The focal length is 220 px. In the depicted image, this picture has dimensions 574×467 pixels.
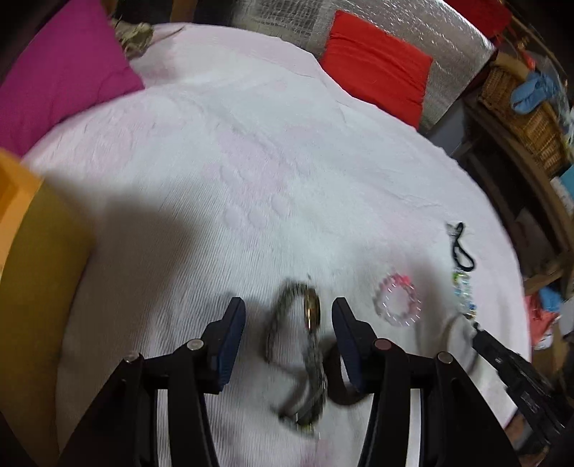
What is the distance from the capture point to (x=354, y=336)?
8.5 cm

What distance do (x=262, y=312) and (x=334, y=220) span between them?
0.10 m

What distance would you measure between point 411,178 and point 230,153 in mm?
249

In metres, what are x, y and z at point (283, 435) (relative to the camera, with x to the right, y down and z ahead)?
(-0.002, 0.109, 0.092)

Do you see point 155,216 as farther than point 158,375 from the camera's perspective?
Yes

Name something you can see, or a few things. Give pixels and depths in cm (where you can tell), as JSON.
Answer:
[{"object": "gold-faced metal wristwatch", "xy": [311, 309], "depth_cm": 13.6}, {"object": "wicker basket", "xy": [536, 133]}, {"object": "white towel", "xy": [233, 162], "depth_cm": 18.0}, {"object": "orange-yellow box", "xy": [32, 259]}]

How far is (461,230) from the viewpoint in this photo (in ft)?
0.70

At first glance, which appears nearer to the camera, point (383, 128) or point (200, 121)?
point (200, 121)

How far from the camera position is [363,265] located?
17.1cm

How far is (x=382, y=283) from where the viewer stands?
167 mm

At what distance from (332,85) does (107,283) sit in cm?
50.4

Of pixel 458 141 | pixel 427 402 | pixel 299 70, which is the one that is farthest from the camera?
pixel 458 141

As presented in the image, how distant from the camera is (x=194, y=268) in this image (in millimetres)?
126

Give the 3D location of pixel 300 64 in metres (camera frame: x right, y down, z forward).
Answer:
(0.027, -0.364, 0.329)

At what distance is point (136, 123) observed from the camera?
174mm

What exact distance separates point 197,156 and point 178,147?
0.080ft

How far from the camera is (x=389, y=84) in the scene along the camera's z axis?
1.673 feet

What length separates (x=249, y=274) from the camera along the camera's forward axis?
0.452ft
